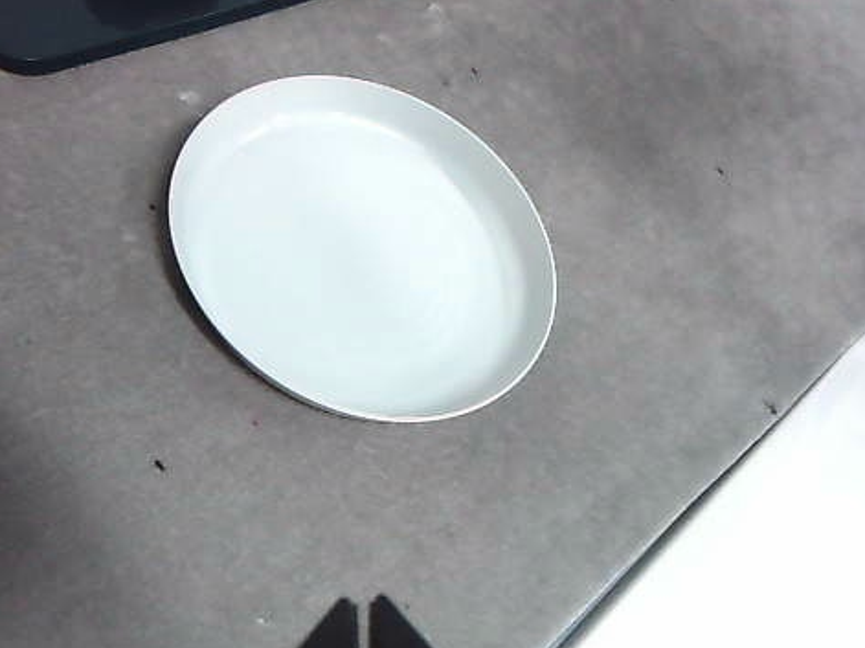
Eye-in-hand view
the plate at (362, 246) how wide
Tell me briefly.
Answer: 18.8 cm
